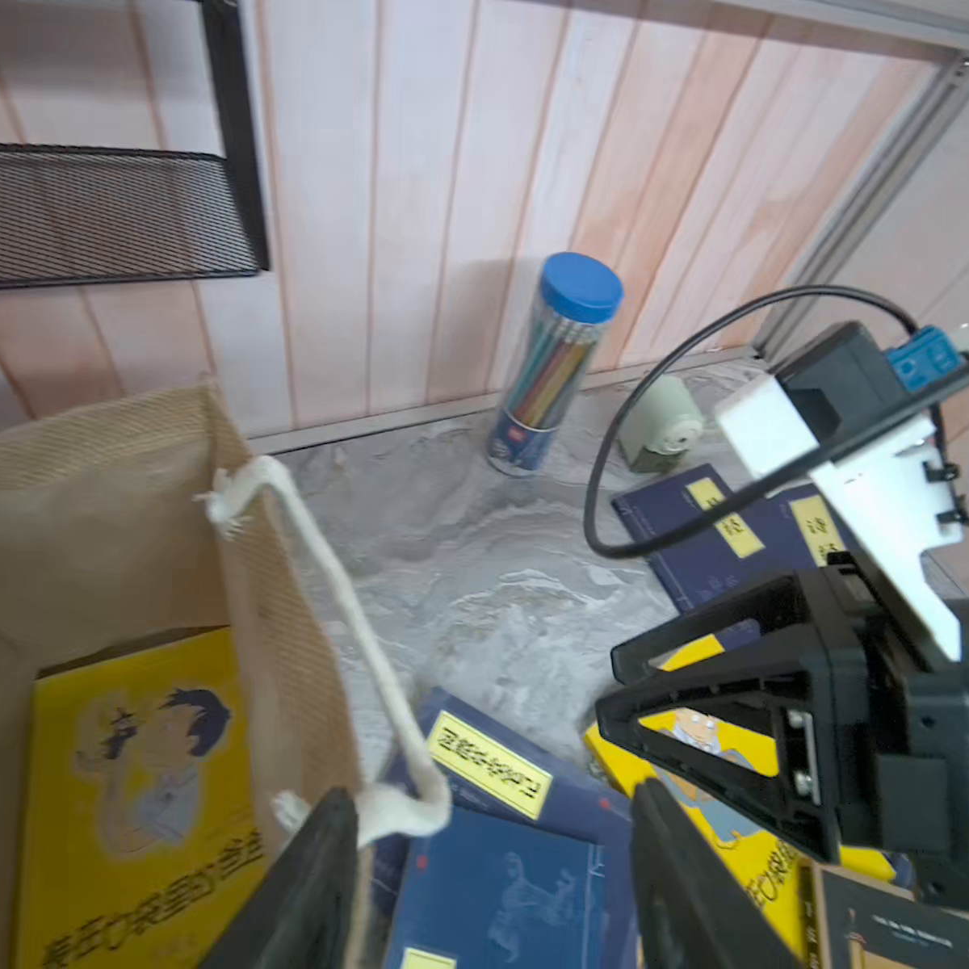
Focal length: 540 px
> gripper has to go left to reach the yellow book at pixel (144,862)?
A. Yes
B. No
A
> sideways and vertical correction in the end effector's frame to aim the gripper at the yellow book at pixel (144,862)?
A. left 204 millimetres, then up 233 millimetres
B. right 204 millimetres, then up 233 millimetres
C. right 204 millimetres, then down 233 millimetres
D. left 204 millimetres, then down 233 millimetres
D
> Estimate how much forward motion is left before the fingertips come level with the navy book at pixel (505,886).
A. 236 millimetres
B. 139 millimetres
B
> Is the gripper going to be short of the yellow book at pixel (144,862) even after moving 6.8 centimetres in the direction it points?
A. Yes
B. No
A
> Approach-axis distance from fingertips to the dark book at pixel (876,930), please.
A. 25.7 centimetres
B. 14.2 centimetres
B
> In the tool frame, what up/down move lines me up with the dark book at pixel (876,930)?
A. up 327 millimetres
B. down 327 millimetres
B
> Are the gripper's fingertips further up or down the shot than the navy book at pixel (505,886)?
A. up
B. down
A
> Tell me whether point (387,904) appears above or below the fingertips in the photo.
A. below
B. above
A
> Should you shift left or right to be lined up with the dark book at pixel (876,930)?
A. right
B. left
A
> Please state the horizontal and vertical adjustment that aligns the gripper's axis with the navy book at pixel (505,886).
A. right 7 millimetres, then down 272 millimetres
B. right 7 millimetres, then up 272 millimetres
A
